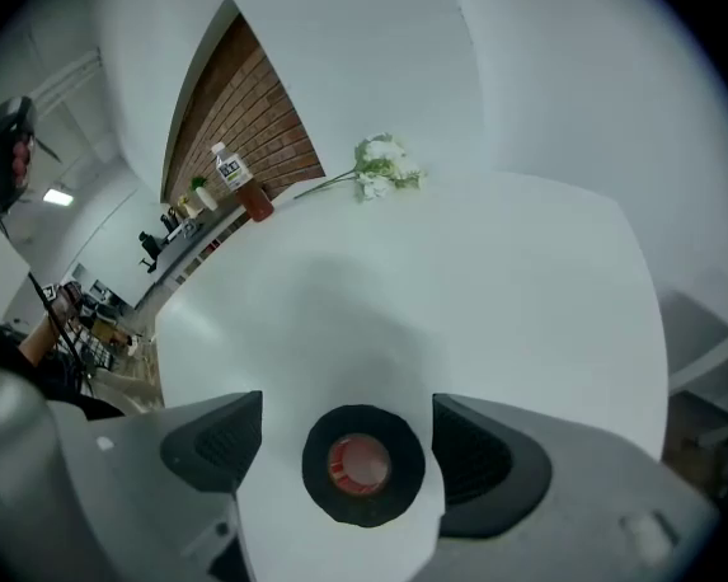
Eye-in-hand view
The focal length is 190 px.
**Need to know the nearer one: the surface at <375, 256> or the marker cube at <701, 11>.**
can't see any marker cube

